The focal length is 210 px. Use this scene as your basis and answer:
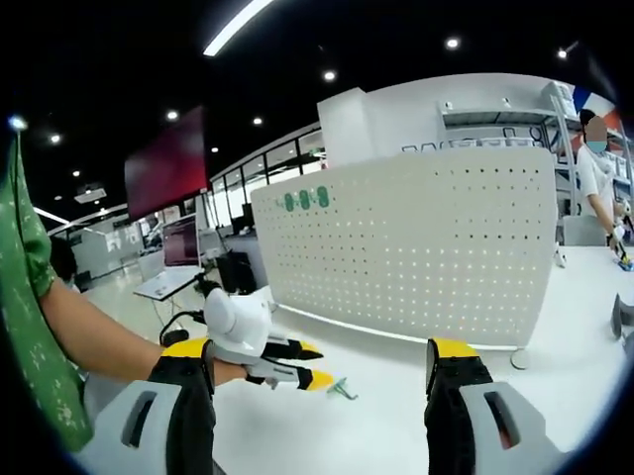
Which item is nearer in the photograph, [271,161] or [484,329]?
[484,329]

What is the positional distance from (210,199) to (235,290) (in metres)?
3.917

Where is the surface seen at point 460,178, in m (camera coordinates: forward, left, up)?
(0.258, -0.214, 0.102)

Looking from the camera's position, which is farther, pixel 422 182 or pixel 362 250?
pixel 362 250

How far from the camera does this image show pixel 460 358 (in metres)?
0.074

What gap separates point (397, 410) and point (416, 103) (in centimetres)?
300.4

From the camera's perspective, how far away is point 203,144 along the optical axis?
23.45 inches

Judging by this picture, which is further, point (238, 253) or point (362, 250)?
point (238, 253)

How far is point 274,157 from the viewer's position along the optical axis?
14.449 feet

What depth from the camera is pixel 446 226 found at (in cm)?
29.3

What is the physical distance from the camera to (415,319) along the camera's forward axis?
37.0 cm

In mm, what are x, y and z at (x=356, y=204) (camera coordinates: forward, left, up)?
(386, -67, 77)

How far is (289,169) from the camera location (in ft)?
13.914

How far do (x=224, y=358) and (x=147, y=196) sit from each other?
92.3 cm

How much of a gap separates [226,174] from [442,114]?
5.671 metres

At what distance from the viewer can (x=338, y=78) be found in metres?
2.468

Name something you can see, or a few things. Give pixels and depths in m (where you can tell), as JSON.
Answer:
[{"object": "person", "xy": [599, 168]}, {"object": "green hooks", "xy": [304, 200], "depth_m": 0.461}, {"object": "green hook", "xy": [342, 389], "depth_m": 0.292}, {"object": "green sleeve", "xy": [34, 259]}]

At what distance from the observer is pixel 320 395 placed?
29.2 centimetres
